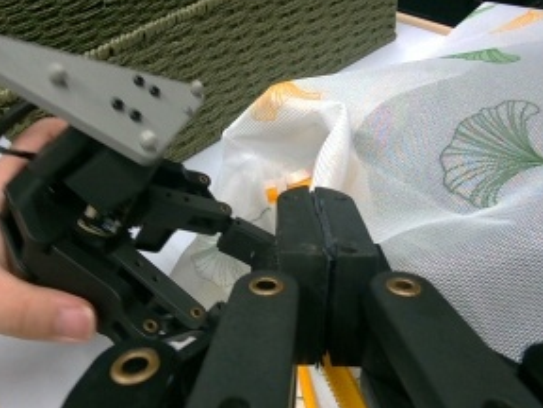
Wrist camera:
What's the depth to the bag at [255, 27]? [centimetres] Answer in a sentence.

Its depth is about 33.6 centimeters.

The surface at [136, 127] and the surface at [187, 235]: which of them is farther from the lens? Answer in a sentence.

The surface at [187, 235], it's more distant.

How far off is the surface at [180, 299] from whoever took this picture? [centimetres] Answer in a sentence.

I'd say 18.4 centimeters.

camera to the surface at [460, 331] distance pls
[centimetres] Tell me briefly.

Close to 6.1 centimeters.

Is the distance from the camera to the surface at [25, 91] greater than the distance to the surface at [287, 257]? Write 1 for yes and 0 for no.

1

Now find how far the bag at [255, 27] is from the surface at [287, 257]. [centimetres] Tell me briefly.

About 30.0 centimeters.

